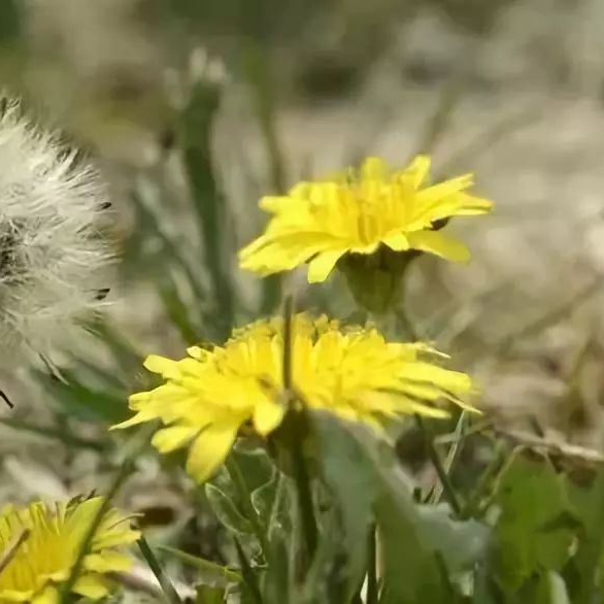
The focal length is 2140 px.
the green stem near x=303, y=488 depth estimate: 20.1 cm
sensor-to-spot at x=378, y=198 distance: 24.4 cm
distance camera to the spot at x=362, y=284: 24.3 cm
distance from camera to the spot at x=10, y=267: 22.9 cm
sensor-to-spot at x=528, y=504 distance: 21.8 cm
the spot at x=378, y=198 to the green stem near x=303, y=488 straight line: 5.4 cm
